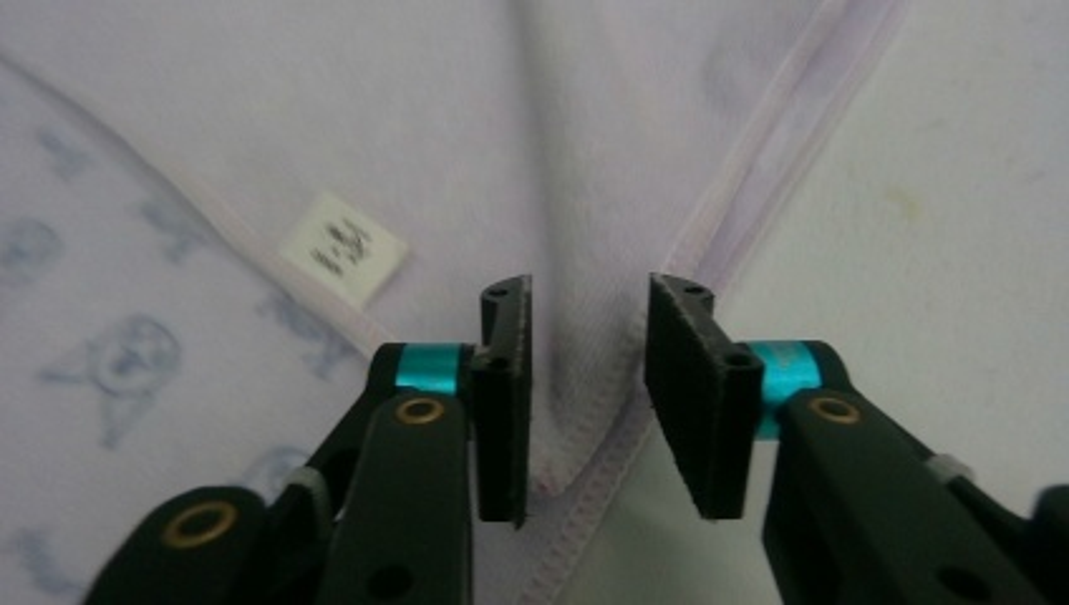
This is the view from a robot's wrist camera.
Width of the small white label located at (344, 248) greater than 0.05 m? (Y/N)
N.
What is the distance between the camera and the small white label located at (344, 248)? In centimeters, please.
Approx. 13.9 cm.
